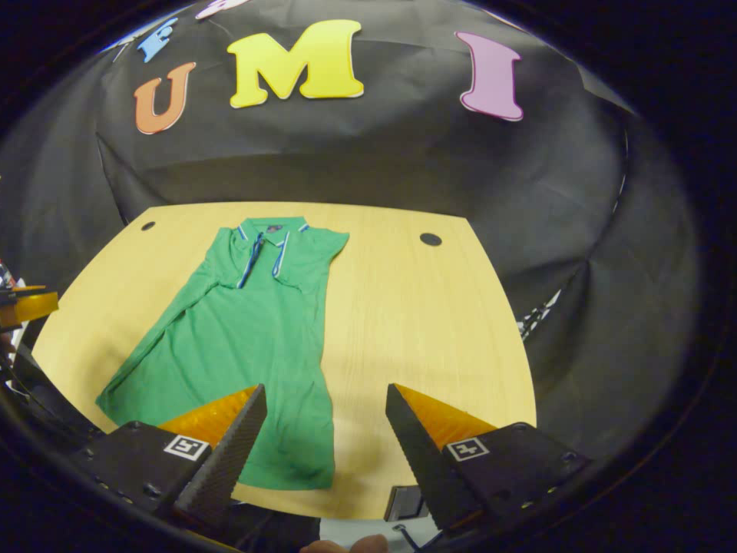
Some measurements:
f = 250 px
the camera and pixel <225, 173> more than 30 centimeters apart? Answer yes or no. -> Yes
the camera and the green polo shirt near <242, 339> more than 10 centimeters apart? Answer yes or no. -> Yes
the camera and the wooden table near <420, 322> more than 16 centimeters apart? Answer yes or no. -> Yes
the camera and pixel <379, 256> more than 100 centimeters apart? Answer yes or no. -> No
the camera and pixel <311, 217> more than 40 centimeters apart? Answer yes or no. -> Yes
